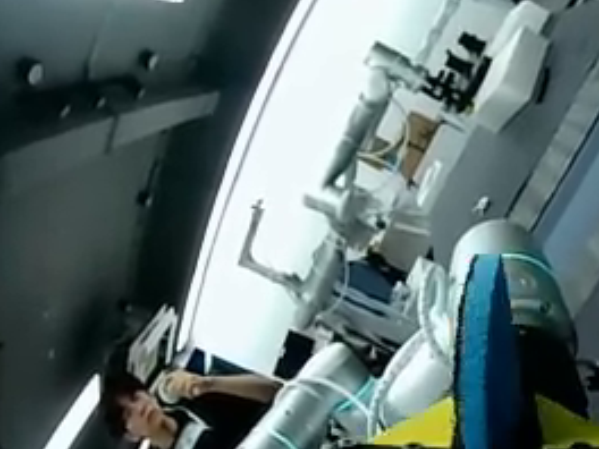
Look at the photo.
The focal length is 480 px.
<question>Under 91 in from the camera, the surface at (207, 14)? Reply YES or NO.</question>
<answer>NO</answer>
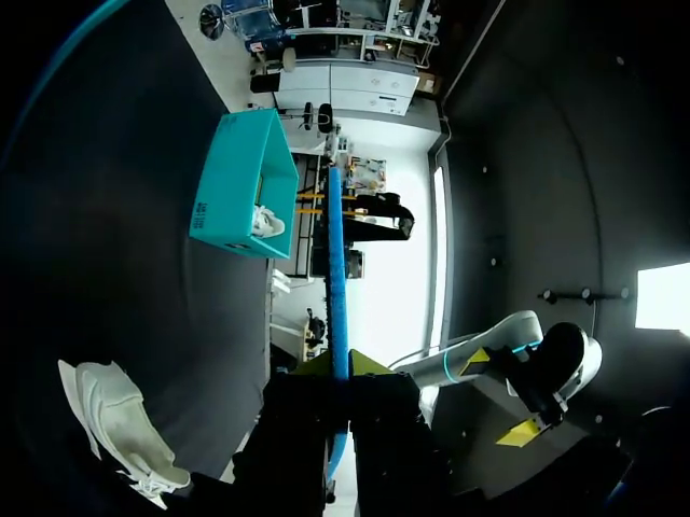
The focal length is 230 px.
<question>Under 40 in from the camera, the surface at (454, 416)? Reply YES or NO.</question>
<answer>NO</answer>
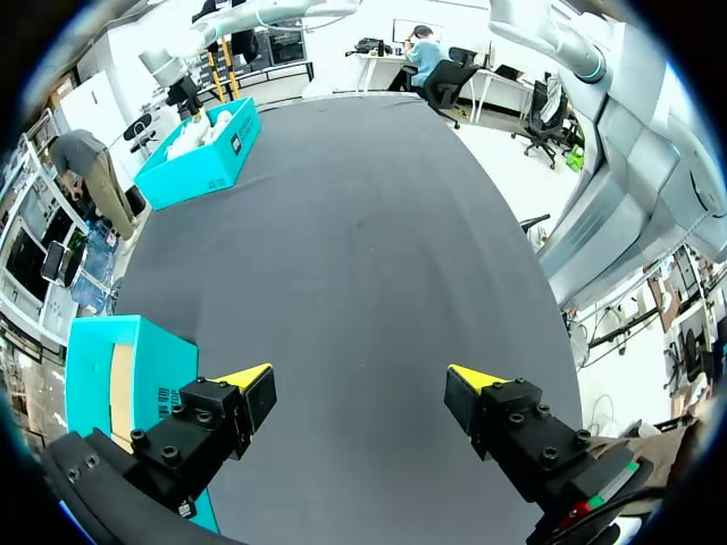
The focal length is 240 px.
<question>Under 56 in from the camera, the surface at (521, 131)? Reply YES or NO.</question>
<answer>NO</answer>
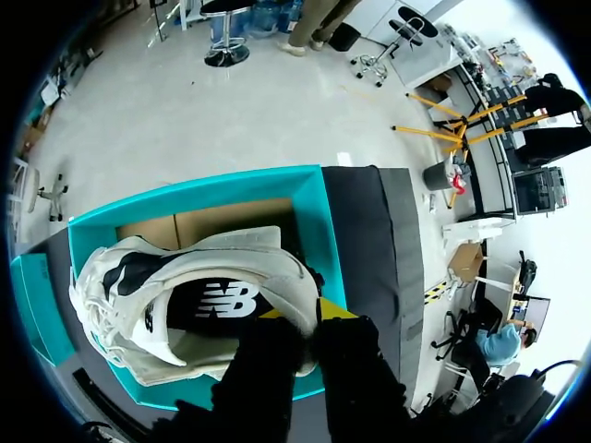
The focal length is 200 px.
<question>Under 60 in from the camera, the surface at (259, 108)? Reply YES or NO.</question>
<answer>YES</answer>
